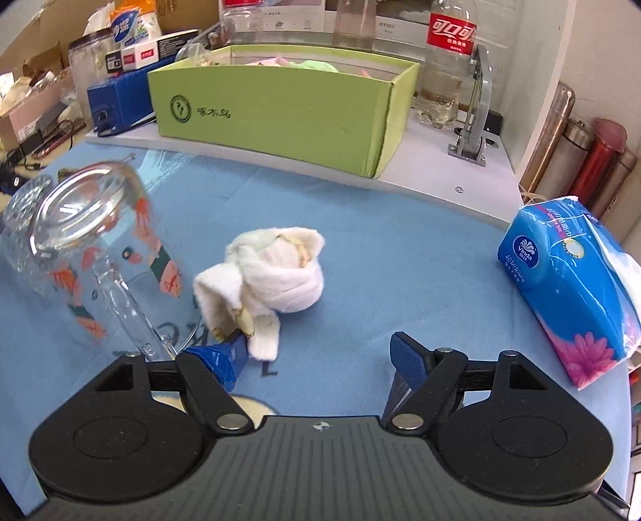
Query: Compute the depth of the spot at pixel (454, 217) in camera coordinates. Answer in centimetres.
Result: 24.6
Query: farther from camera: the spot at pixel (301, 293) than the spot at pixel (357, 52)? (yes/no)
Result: no
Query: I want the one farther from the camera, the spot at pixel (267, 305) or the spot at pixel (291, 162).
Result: spot at pixel (291, 162)
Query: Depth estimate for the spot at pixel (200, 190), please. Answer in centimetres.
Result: 26.3
